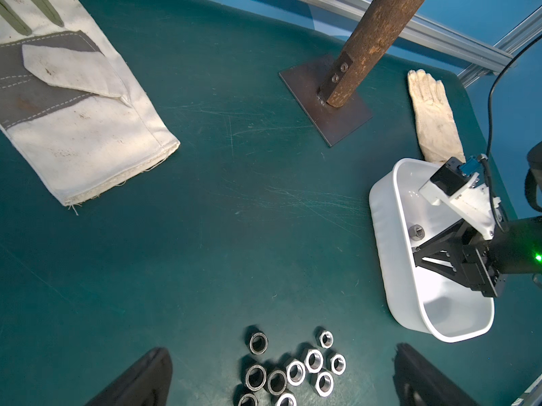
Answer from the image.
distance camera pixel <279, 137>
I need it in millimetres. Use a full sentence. Measured from the camera, pixel <279, 137> is 333 mm away.
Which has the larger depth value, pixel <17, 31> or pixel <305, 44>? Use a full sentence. Between pixel <17, 31> and pixel <305, 44>, the object deeper in the scene is pixel <305, 44>.
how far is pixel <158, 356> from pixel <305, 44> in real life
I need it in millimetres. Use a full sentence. A straight line from pixel <305, 44> to pixel <158, 356> would be 468 mm long.
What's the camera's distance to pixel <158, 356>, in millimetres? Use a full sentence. From where the picture was taken, pixel <158, 356> is about 80 mm away.
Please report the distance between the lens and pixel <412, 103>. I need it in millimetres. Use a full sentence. Measured from the camera, pixel <412, 103> is 493 mm away.
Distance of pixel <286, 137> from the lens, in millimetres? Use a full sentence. Relative to the camera, pixel <286, 137> sits at a depth of 337 mm.
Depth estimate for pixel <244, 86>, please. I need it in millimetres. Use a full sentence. The camera sees pixel <244, 86> at a depth of 337 mm.
